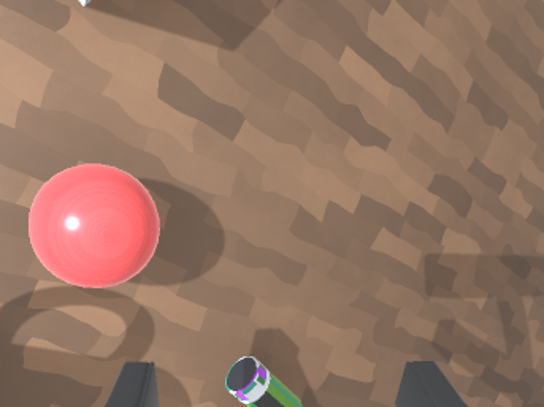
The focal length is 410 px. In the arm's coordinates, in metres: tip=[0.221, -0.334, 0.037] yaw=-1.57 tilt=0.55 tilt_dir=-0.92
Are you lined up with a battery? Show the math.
Battery: pixel (264, 393)
Where the gripper would land: (186, 304)
Offset right in the image ≈ 0.040 m
Offset up in the image ≈ -0.055 m
Image right, in the arm's axes = (cos(yaw), sin(yaw)) = (cos(-1.57), sin(-1.57)) = (0.001, -1.000)
Image up, in the arm's axes = (-sin(yaw), cos(yaw)) = (1.000, 0.001)
Move = offset right × image right + offset up × image up = 0.040 × (0.001, -1.000) + (-0.055) × (1.000, 0.001) = (-0.055, -0.040) m
New position = tip + move = (0.221, -0.334) + (-0.055, -0.040) = (0.166, -0.374) m
Distance to move = √((-0.055)² + (-0.040)²) = 0.068 m
Lined up (within 0.02 m)? 0.068 ≥ 0.02, so no
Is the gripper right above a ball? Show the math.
Ball: pixel (94, 225)
Where the gripper would land: (186, 304)
Offset right in the image ≈ -0.057 m
Offset up in the image ≈ 0.057 m
Image right, in the arm's axes = (cos(yaw), sin(yaw)) = (cos(-1.57), sin(-1.57)) = (0.001, -1.000)
Image up, in the arm's axes = (-sin(yaw), cos(yaw)) = (1.000, 0.001)
Move = offset right × image right + offset up × image up = -0.057 × (0.001, -1.000) + 0.057 × (1.000, 0.001) = (0.057, 0.057) m
New position = tip + move = (0.221, -0.334) + (0.057, 0.057) = (0.278, -0.277) m
Distance to move = √(0.057² + 0.057²) = 0.081 m
Lined up (within 0.02 m)? 0.081 ≥ 0.02, so no
